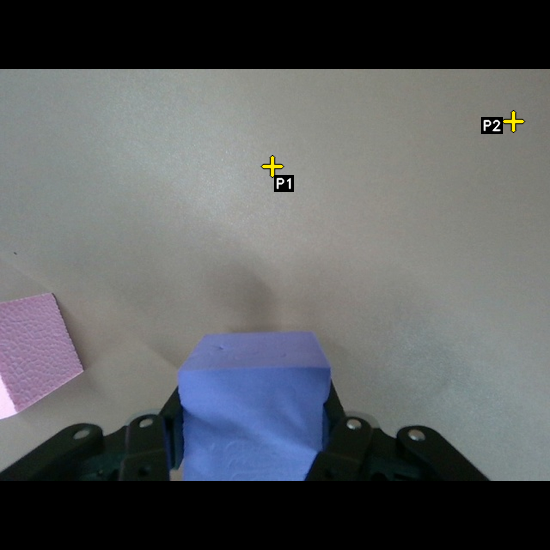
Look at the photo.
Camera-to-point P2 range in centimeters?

21 centimeters

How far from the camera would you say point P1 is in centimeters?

22 centimeters

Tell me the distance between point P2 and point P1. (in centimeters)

16 centimeters

